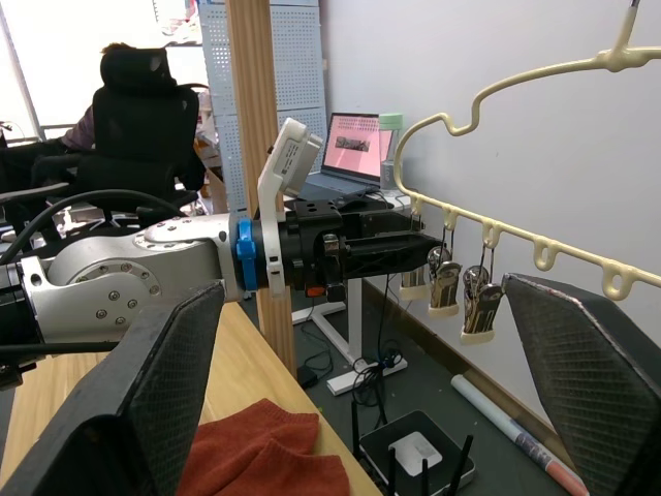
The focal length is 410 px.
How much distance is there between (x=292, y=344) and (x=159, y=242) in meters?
0.372

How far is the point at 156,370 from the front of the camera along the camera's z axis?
0.066 m

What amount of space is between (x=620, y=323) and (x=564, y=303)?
1.0 cm

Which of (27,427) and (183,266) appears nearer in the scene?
(183,266)

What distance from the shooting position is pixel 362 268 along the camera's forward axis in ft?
0.883

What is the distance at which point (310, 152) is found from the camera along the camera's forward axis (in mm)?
255

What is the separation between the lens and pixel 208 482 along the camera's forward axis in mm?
359

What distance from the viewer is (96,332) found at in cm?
22.4

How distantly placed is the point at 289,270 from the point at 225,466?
223 millimetres

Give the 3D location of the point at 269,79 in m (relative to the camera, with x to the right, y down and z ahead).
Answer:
(-0.072, -0.194, 0.461)

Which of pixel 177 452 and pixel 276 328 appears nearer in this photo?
pixel 177 452

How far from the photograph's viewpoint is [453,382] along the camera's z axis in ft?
4.406

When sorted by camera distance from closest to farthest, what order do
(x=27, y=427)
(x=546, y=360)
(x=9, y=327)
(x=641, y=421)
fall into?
(x=641, y=421), (x=546, y=360), (x=9, y=327), (x=27, y=427)

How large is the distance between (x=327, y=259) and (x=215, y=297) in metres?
0.165

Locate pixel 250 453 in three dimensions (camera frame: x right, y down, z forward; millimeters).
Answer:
(-75, 192, 373)

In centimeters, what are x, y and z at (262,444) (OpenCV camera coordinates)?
(-6.5, 18.7, 37.9)

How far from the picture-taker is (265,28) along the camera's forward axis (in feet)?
1.436

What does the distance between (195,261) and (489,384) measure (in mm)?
1245

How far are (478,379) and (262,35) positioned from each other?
121.4 cm

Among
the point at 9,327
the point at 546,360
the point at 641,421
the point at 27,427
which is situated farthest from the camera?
the point at 27,427

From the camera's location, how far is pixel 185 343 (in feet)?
0.256

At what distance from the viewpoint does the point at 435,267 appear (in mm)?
266

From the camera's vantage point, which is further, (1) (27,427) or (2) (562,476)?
(2) (562,476)
